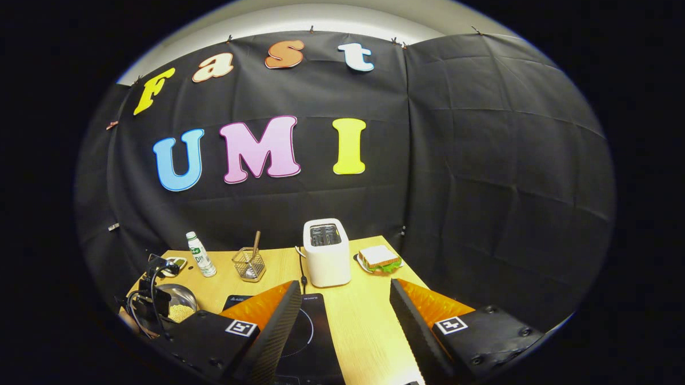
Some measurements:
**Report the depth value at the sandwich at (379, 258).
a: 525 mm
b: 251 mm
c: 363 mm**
a

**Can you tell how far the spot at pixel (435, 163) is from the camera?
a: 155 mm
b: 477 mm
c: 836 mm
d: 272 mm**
c

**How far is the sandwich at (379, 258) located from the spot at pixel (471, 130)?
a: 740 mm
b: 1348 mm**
a

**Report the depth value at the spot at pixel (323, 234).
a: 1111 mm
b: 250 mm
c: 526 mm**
c

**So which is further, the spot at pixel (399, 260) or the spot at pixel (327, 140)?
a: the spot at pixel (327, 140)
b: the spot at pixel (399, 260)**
a

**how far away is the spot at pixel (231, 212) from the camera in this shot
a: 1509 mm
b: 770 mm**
b

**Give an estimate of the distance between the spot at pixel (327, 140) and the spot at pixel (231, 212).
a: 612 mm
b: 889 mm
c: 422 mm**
a

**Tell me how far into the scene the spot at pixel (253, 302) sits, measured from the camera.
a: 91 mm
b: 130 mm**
a

